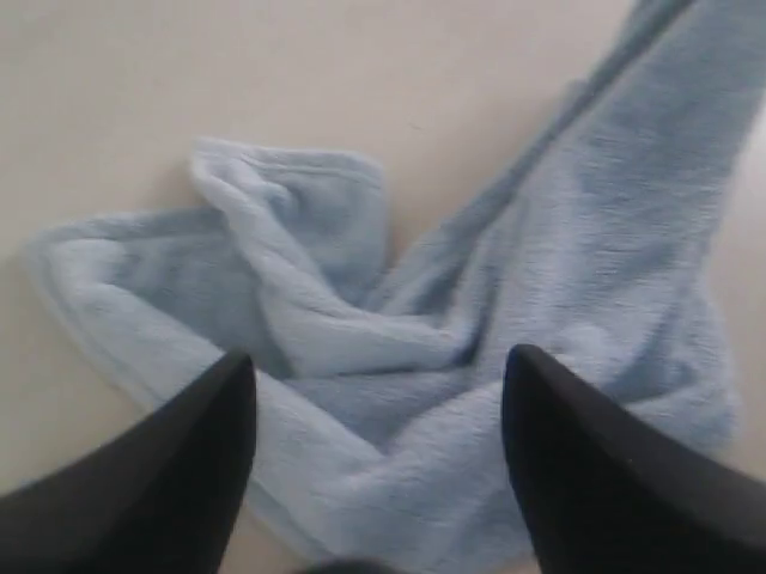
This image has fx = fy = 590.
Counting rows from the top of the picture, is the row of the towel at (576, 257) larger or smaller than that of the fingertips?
The row number is smaller for the towel at (576, 257).

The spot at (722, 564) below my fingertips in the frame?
Yes.

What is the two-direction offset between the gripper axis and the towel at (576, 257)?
You'd move 4.0 in to the right and 1.5 in down.

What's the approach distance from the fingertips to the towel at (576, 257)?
Around 7.6 in forward.

